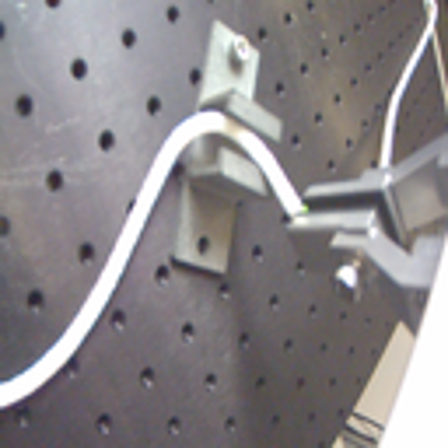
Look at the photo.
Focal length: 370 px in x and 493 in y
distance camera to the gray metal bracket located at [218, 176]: 14.9 cm
